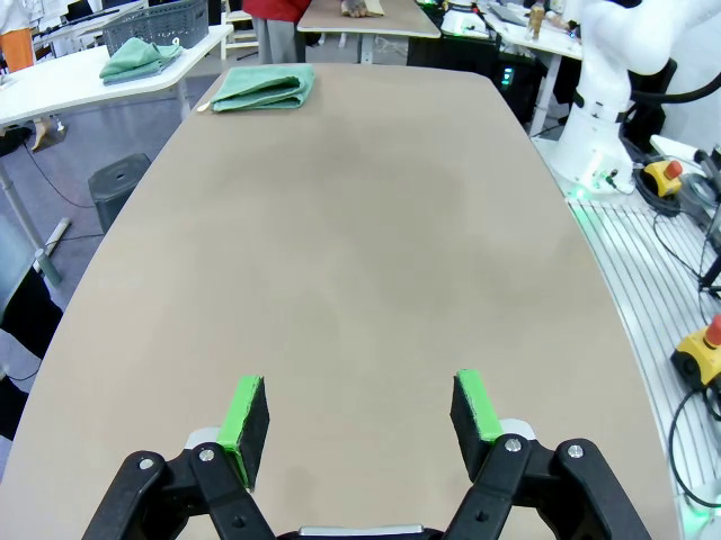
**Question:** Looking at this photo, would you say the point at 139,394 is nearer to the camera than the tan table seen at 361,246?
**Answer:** Yes

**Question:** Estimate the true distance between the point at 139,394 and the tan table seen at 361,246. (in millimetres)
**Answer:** Close to 266 mm.

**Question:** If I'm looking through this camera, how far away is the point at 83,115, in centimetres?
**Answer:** Depth: 271.1 cm.

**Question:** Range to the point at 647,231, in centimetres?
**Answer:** Somewhere near 71.0 cm.

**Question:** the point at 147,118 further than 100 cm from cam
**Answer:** Yes

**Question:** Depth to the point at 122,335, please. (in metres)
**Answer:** 0.346 m, roughly.

